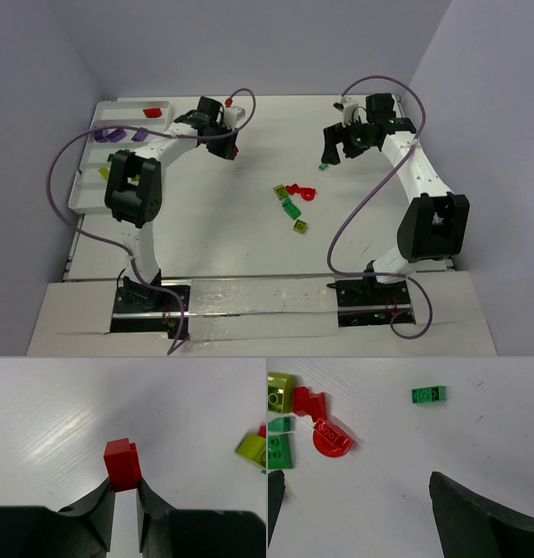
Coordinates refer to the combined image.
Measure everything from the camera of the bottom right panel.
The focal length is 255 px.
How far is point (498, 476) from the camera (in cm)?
27.7
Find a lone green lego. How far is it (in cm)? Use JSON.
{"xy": [428, 394], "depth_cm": 26.6}
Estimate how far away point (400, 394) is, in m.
0.288
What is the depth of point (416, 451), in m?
0.294
